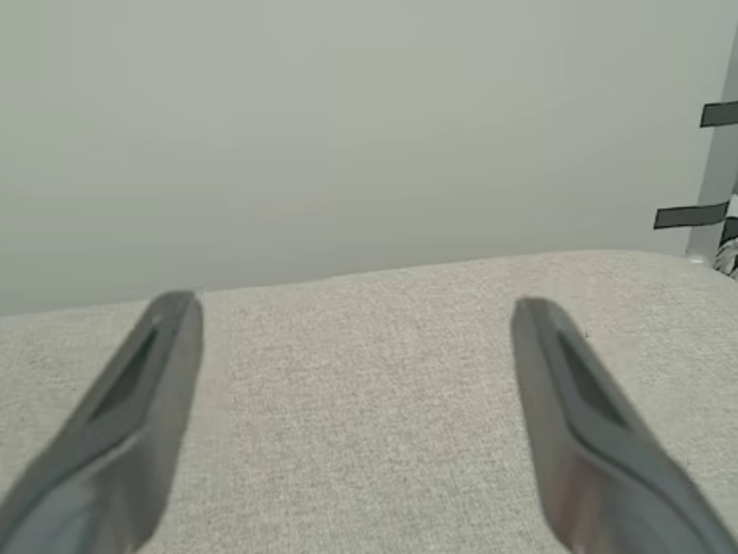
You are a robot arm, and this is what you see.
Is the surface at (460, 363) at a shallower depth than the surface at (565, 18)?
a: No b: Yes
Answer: b
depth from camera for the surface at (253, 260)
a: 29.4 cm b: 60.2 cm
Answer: b
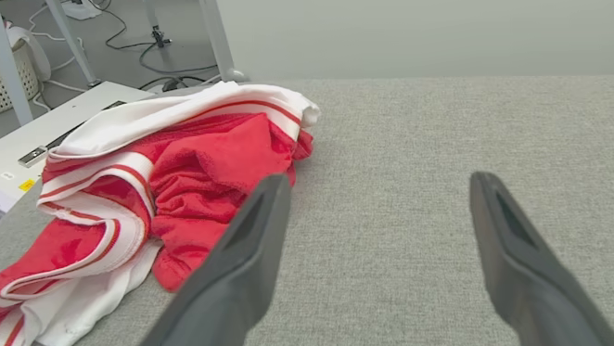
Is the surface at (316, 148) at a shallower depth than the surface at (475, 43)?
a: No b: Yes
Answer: b
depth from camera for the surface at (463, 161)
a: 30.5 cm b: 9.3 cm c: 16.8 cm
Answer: a
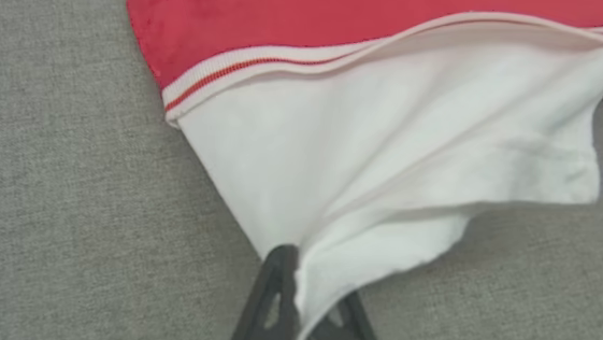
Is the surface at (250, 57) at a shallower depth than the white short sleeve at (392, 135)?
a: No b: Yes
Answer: a
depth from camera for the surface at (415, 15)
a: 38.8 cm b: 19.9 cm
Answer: b
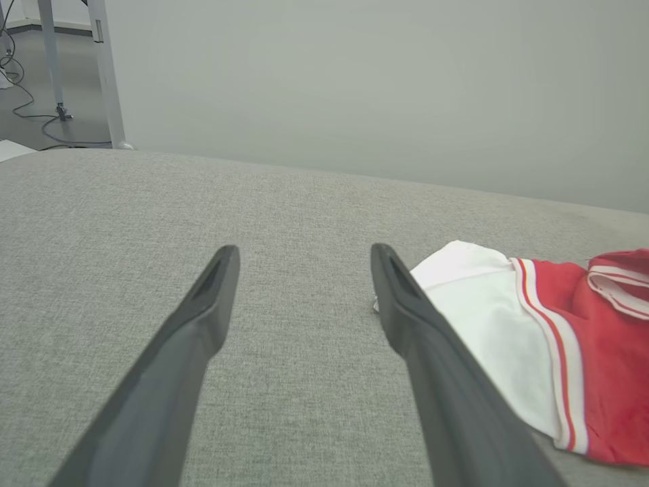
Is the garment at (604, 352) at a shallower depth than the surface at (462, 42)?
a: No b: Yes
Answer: b
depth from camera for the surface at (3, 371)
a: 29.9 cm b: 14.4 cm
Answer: b
